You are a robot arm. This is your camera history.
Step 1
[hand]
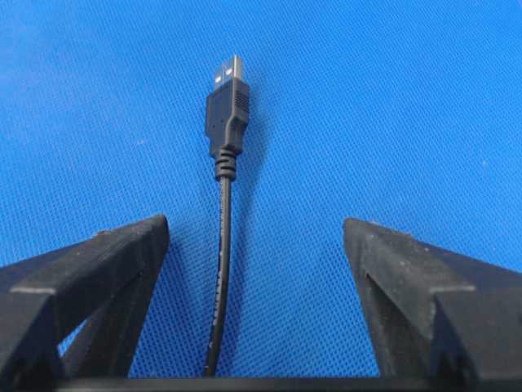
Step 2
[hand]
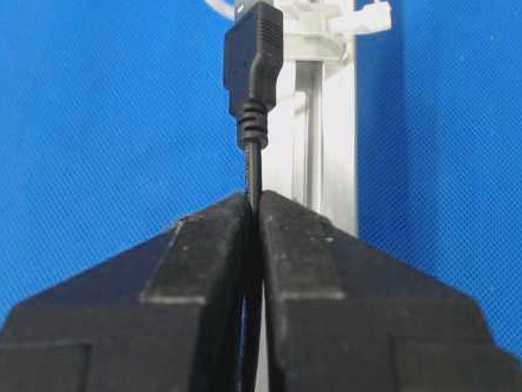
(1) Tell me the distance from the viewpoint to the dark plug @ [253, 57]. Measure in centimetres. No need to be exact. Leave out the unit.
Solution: 15
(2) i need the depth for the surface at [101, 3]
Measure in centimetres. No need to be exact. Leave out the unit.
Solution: 27
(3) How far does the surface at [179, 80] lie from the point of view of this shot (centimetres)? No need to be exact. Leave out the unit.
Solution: 26
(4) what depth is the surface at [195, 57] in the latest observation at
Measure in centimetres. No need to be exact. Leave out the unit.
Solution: 26
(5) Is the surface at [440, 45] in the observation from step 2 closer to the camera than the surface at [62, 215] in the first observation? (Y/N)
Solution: N
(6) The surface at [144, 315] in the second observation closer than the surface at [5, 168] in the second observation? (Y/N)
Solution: Y
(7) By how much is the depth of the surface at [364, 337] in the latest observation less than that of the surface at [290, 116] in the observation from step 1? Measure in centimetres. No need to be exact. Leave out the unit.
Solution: 10
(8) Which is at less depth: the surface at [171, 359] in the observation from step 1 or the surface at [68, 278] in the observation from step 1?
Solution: surface at [68, 278] in the observation from step 1
